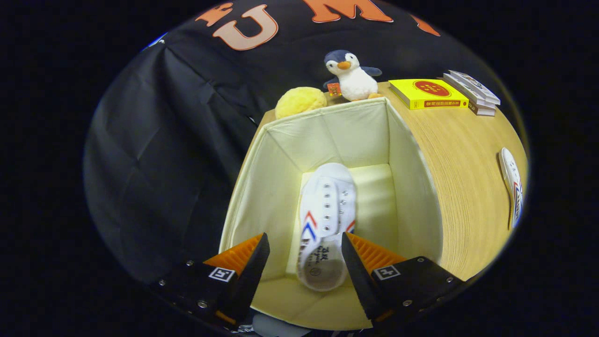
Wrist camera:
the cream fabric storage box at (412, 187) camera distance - 0.140m.
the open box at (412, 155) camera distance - 0.128m.
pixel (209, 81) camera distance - 0.569m.
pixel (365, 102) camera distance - 0.164m.
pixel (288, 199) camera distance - 0.271m.
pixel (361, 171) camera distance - 0.286m.
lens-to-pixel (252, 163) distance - 0.205m.
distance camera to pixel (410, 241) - 0.130m.
